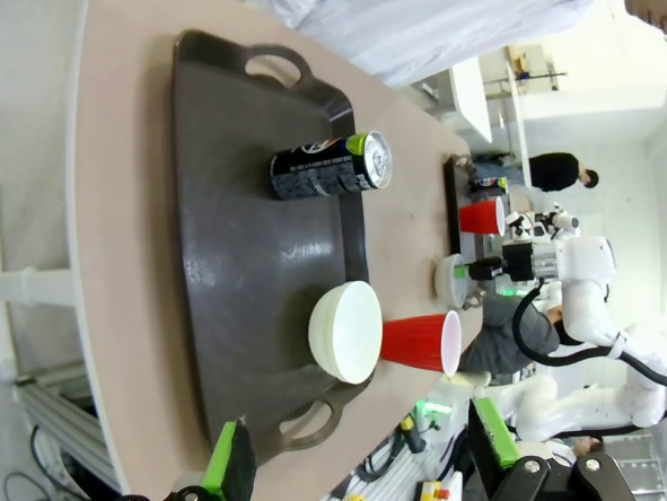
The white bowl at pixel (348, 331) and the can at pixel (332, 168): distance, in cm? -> 17.0cm
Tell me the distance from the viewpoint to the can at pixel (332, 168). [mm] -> 365mm
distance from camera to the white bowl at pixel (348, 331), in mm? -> 423mm
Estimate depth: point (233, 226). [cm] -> 38.2cm
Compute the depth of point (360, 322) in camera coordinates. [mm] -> 438mm
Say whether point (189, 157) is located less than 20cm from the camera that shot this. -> no
